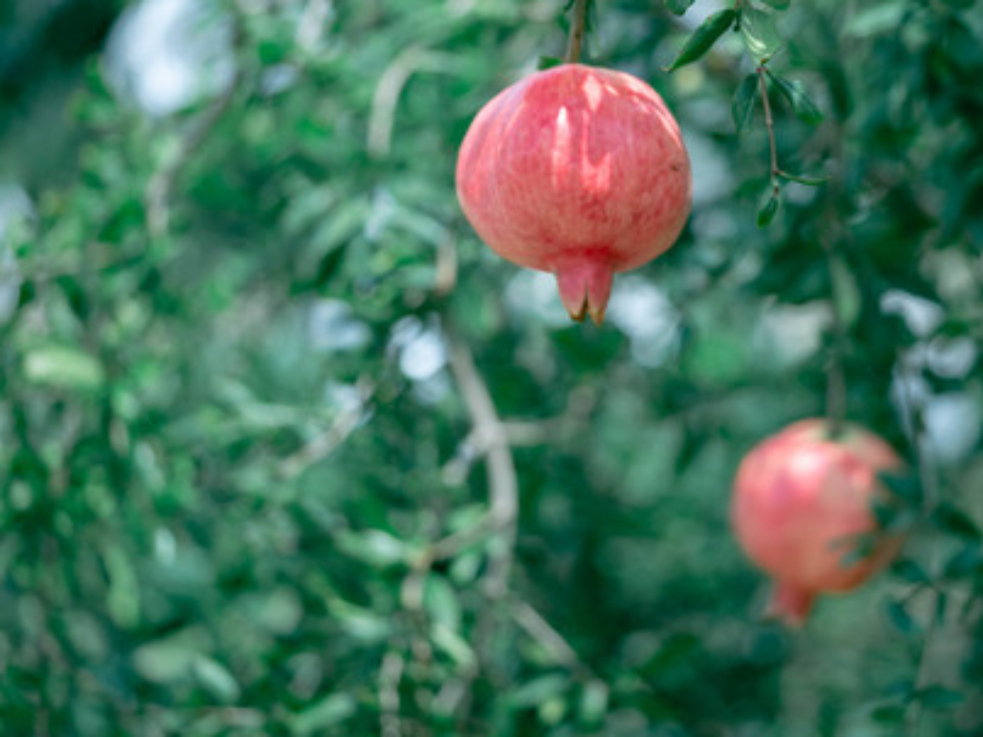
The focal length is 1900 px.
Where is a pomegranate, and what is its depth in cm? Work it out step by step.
Position in the image: (576, 179)
Edges: (506, 89), (645, 262)
Size in pixels = sqrt((645 - 506)**2 + (262 - 89)**2) = 222 px
Physical size ~ 7.6 cm
Depth = focal length * physical size / size in pixels = 1900 * 7.6 / 222 = 65.0 cm
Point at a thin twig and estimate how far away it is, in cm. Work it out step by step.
Position in the image: (837, 320)
Edges: (835, 135), (837, 433)
Size in pixels = sqrt((837 - 835)**2 + (433 - 135)**2) = 298 px
Physical size ~ 15.2 cm
Depth = focal length * physical size / size in pixels = 1900 * 15.2 / 298 = 96.9 cm
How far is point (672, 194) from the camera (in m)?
0.655
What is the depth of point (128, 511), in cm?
102.5
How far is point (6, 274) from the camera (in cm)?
101.7
